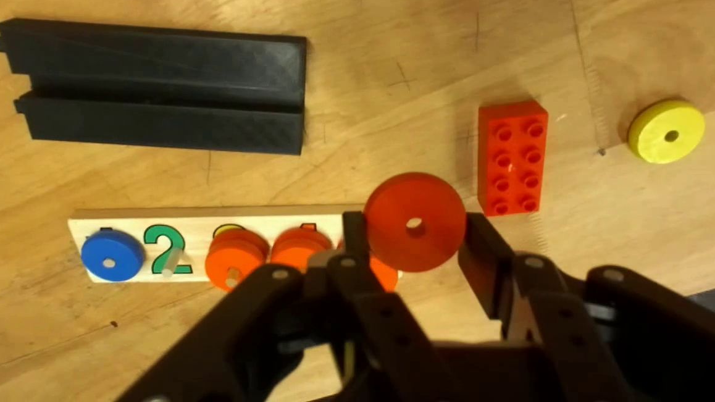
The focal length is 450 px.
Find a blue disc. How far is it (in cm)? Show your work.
Position in the image: (112, 251)
Edges: (85, 241), (140, 269)
Size in pixels = sqrt((140 - 85)^2 + (269 - 241)^2) = 62 px
Actual size: about 3.6 cm
Distance = focal length * actual size / size in pixels = 450 * 3.6 / 62 = 26.1 cm
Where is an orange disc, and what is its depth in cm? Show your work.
Position in the image: (414, 209)
Edges: (408, 173), (423, 270)
Size in pixels = sqrt((423 - 408)^2 + (270 - 173)^2) = 98 px
Actual size: about 3.5 cm
Distance = focal length * actual size / size in pixels = 450 * 3.5 / 98 = 16.1 cm
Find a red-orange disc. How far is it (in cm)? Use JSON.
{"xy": [299, 243], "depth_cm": 27.2}
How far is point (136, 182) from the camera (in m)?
0.280
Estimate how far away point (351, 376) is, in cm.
10.4
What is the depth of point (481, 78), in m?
0.244
